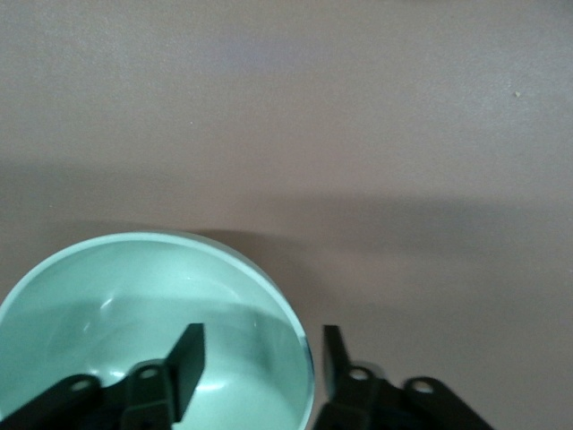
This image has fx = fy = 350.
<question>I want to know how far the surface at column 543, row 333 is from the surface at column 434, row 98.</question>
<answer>15.6 centimeters.</answer>
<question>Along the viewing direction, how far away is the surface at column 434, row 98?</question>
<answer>17.4 centimeters.</answer>
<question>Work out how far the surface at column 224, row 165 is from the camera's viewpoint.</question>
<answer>17.8 centimeters.</answer>
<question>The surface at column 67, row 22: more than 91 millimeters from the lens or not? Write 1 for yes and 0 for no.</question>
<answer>1</answer>
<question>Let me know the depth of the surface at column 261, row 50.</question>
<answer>16.7 centimeters.</answer>
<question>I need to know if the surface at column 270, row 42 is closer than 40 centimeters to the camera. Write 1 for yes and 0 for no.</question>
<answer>1</answer>
